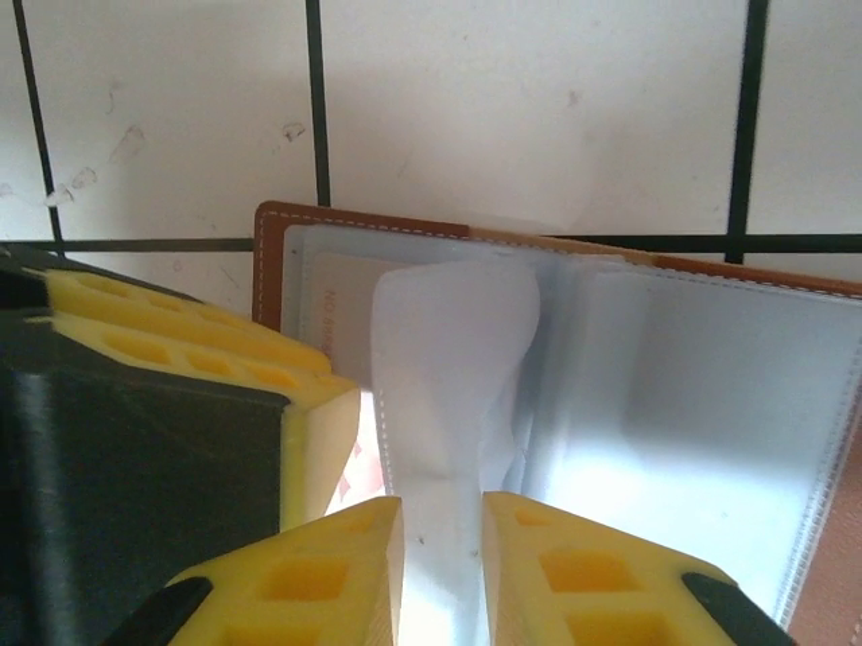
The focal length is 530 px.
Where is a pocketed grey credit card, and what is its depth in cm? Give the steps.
Pixel: (342, 281)
Edges: (330, 358), (363, 258)
Span in the image = √((363 − 330)² + (358 − 258)²) = 105 px
Real span ≈ 2.7 cm
Depth = focal length × real span ÷ span in the image = 530 × 2.7 ÷ 105 = 13.6 cm
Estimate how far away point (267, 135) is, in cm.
14.4
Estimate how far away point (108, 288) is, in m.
0.110
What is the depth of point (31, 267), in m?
0.100
